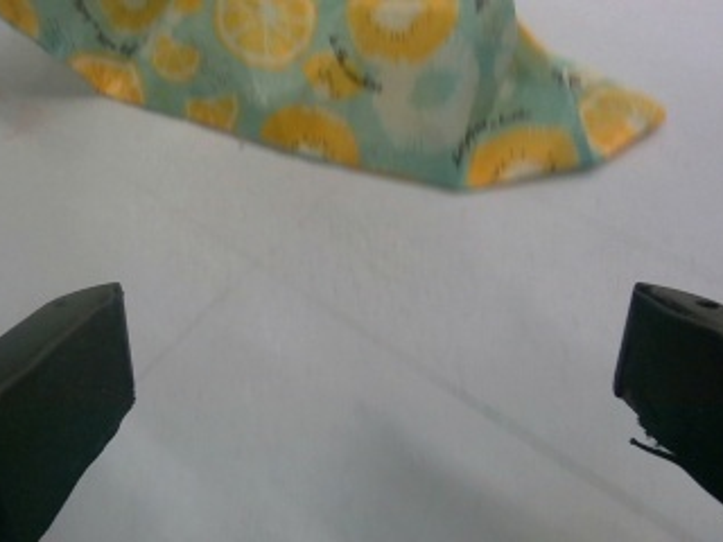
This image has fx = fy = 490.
Q: Checking: how far is the cloth @ (358, 77) from my camera right now?
Options: 0.43 m | 0.30 m | 0.21 m | 0.62 m
A: 0.21 m
Q: What depth would a depth sensor at the camera report for the point at (419, 98)?
Options: 0.20 m | 0.39 m | 0.11 m
A: 0.20 m
Q: which one closer to camera, the point at (631, 443) or the point at (206, 82)?
Options: the point at (206, 82) | the point at (631, 443)
A: the point at (631, 443)
Q: How far back from the lens is the point at (443, 165)?
Options: 0.11 m | 0.21 m
A: 0.21 m
